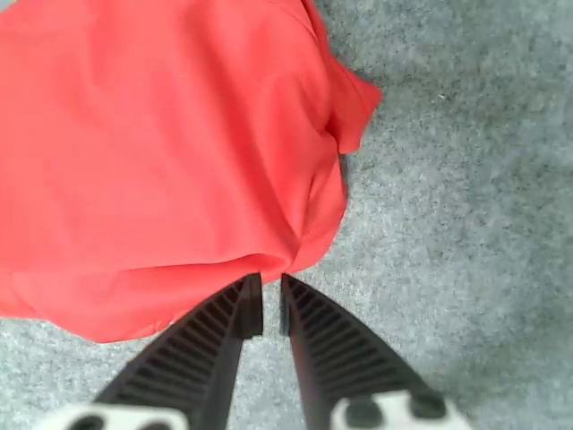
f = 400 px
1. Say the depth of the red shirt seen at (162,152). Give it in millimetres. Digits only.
164
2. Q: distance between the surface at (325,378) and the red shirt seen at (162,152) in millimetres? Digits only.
114
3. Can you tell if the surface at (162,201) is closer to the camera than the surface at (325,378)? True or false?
false
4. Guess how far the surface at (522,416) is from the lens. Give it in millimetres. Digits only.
252
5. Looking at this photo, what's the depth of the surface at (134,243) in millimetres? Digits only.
174
